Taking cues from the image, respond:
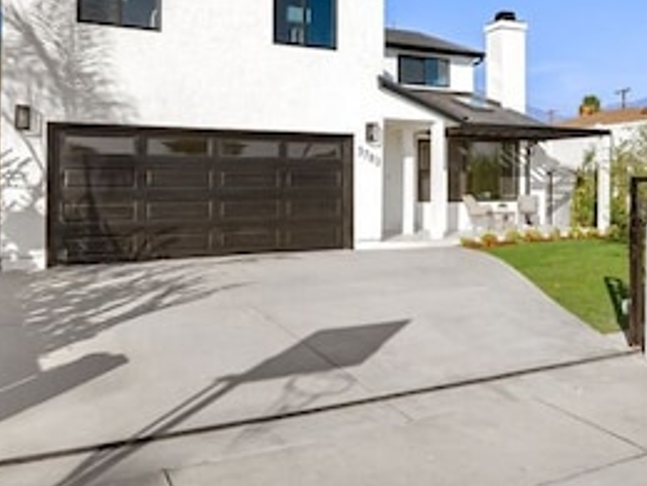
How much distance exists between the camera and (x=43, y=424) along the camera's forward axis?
18.5 feet

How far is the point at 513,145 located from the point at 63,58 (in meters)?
10.8

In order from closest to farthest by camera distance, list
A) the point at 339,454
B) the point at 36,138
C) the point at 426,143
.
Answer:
the point at 339,454
the point at 36,138
the point at 426,143

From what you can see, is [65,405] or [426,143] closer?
[65,405]

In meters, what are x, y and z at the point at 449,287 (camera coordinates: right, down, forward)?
(1.83, 0.61, 10.05)

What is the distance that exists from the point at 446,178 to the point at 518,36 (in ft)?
19.9

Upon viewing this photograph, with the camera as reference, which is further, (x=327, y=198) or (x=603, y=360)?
(x=327, y=198)

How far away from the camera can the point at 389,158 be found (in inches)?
664

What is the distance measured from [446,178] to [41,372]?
11519mm

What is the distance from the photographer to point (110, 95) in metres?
13.0

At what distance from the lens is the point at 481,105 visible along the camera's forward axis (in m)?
18.5

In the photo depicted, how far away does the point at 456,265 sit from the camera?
1182 cm

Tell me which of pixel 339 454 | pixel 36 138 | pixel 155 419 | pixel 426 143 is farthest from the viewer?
pixel 426 143

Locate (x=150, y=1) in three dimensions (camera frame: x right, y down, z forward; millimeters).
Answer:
(-3010, -4408, 13274)

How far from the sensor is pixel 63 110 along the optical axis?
12.8 metres

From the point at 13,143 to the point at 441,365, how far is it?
354 inches

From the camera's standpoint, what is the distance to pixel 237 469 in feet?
15.1

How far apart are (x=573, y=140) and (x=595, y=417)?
15.4m

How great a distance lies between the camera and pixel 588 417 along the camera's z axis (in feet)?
16.8

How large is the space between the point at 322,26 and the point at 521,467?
38.3 feet

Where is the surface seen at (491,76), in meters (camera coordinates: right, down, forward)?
(5.00, -4.93, 20.10)

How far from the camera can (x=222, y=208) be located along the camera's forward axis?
13.8 meters

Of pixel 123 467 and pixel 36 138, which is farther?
pixel 36 138
